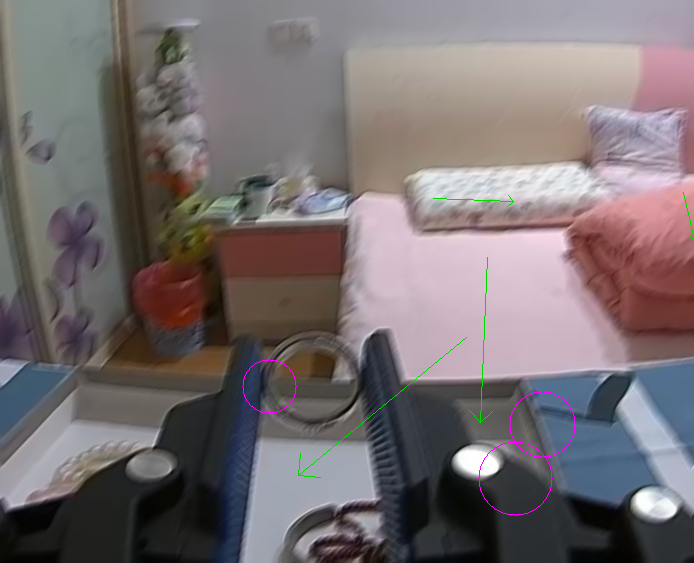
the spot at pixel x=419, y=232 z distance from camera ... 1.82 meters
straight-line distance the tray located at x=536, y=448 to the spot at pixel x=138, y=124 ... 2.19 meters
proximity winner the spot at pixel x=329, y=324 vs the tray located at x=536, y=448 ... The tray located at x=536, y=448
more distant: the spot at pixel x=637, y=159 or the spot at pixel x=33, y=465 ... The spot at pixel x=637, y=159
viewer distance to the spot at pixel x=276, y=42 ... 2.11 meters
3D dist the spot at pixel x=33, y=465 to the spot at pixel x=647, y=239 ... 1.11 meters
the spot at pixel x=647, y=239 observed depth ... 1.08 meters
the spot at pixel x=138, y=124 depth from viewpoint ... 2.18 meters
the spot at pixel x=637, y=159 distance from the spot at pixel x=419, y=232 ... 0.92 meters
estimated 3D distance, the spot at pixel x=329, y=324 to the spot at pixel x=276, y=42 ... 1.09 meters
